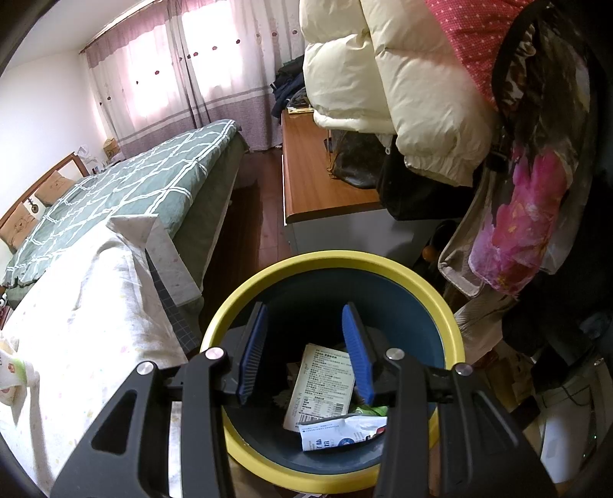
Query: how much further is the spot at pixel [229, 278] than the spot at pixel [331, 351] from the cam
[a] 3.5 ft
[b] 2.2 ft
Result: a
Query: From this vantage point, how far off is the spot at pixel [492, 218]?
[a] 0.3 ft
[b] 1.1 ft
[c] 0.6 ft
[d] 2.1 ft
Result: c
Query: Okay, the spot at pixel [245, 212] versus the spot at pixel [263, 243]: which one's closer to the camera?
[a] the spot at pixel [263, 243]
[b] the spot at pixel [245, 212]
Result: a
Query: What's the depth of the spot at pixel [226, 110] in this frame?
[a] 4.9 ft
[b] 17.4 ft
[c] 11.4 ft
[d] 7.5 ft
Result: d
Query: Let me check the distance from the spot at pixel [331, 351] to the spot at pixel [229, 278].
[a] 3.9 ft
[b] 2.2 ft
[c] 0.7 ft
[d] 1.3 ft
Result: a
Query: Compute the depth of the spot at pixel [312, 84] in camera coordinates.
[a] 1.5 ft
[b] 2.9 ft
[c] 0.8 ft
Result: c
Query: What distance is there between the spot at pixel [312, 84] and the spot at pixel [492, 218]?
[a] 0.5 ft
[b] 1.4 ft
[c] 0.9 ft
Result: c
